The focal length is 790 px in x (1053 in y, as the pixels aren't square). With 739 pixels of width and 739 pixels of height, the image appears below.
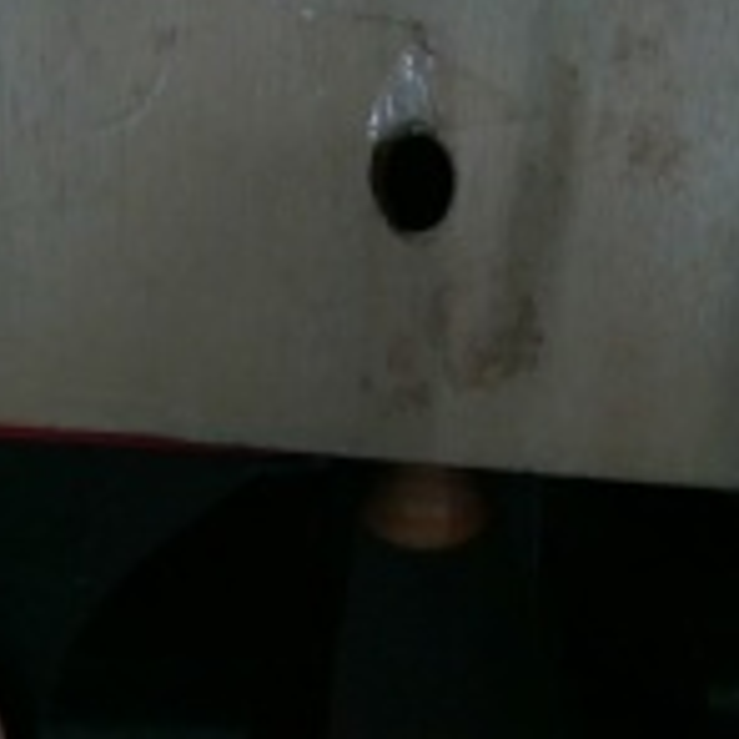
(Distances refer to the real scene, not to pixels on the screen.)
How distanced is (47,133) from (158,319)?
0.019 meters

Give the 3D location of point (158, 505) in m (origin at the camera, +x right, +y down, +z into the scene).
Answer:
(-0.053, 0.025, 0.201)

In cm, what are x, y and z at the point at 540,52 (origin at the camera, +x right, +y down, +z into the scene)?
(1.7, -2.4, 7.8)

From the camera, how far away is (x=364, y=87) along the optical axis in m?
0.080

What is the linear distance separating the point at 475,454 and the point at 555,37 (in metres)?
0.033

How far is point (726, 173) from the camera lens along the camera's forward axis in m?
0.078

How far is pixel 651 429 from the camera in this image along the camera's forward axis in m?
0.082

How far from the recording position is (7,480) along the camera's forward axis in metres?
0.202

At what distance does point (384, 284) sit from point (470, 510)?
59 millimetres

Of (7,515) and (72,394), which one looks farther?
(7,515)

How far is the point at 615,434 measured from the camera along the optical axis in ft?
0.269

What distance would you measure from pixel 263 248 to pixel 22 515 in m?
0.148

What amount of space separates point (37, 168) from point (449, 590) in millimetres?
139

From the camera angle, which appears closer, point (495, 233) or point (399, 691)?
point (495, 233)

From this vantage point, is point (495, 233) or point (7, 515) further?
point (7, 515)

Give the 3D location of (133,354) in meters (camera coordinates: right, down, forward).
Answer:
(-0.025, -0.001, 0.086)

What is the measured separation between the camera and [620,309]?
80mm

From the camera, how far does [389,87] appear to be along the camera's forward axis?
80 mm

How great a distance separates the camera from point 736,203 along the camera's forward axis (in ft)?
0.256

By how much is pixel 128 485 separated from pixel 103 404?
0.119 m

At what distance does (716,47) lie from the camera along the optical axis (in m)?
0.076
